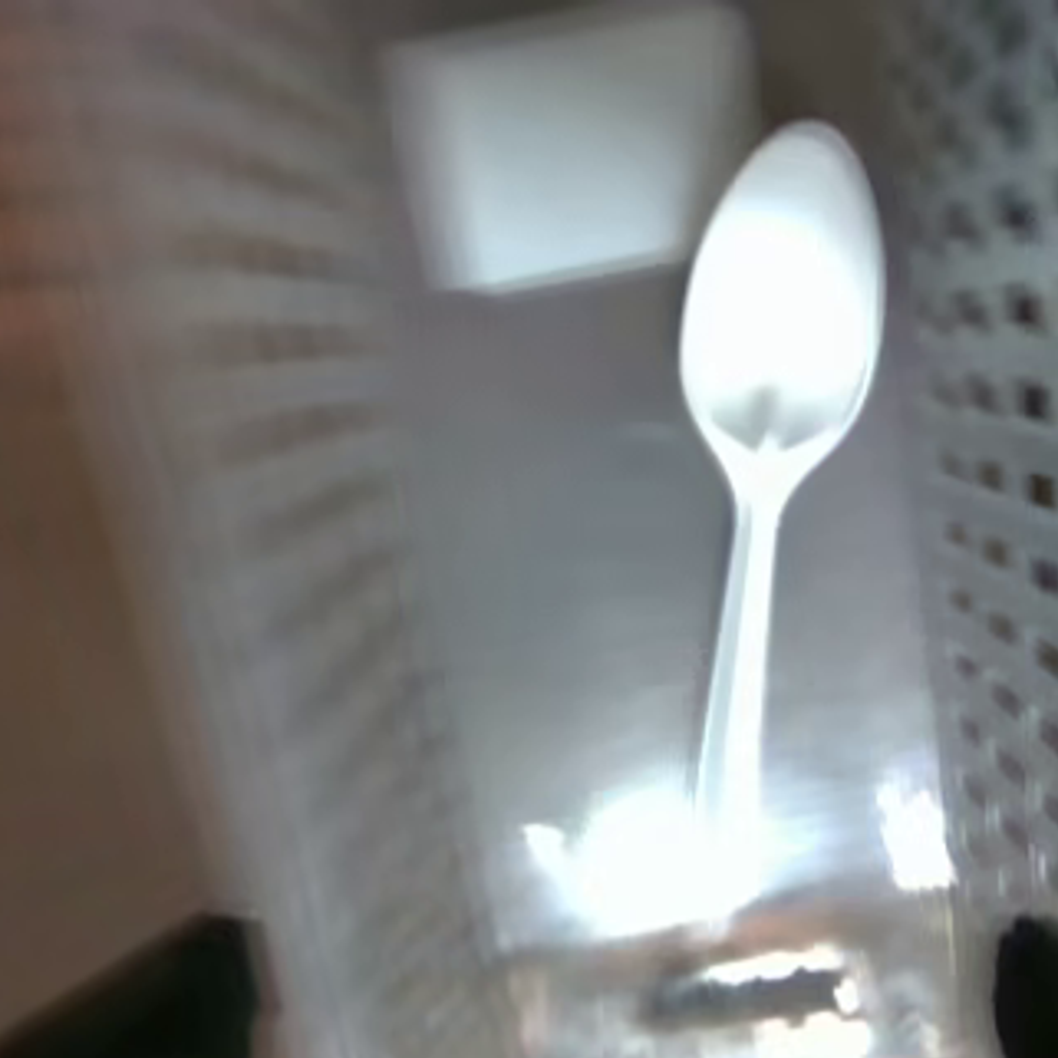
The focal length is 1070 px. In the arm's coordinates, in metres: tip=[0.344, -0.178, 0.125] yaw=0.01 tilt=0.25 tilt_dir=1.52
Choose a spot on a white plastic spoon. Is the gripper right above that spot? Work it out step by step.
White plastic spoon: pixel (782, 308)
Spot straight below the gripper: (600, 624)
Gap right in the picture ≈ 0.034 m
Gap up in the picture ≈ 0.065 m
Picture right, in the arm's axes = (cos(yaw), sin(yaw)) = (cos(0.01), sin(0.01)) = (1.000, 0.010)
Picture up, in the arm's axes = (-sin(yaw), cos(yaw)) = (-0.010, 1.000)
Move = gap right * picture right + gap up * picture up = 0.034 * (1.000, 0.010) + 0.065 * (-0.010, 1.000) = (0.033, 0.065) m
Target = tip + move = (0.344, -0.178) + (0.033, 0.065) = (0.377, -0.113) m
Length of the move = sqrt(0.033^2 + 0.065^2) = 0.073 m
Lined up (within 0.02 m)? 0.073 >= 0.02, so no
